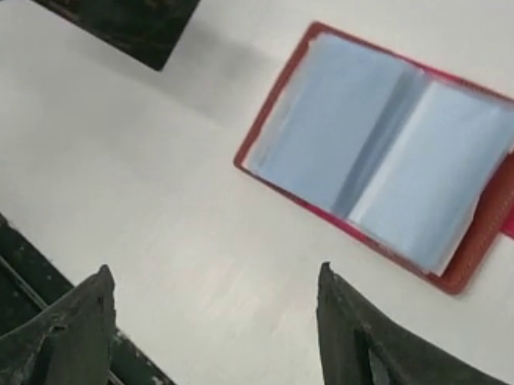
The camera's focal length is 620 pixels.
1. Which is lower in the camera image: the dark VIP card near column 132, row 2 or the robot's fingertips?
The robot's fingertips
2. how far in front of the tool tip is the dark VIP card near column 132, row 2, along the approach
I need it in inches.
9.1 inches
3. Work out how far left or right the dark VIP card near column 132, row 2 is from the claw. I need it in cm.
5.2 centimeters left
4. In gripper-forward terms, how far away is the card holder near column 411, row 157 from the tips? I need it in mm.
152 millimeters
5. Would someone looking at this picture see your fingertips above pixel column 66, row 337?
Yep
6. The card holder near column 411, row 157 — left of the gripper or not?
Nope
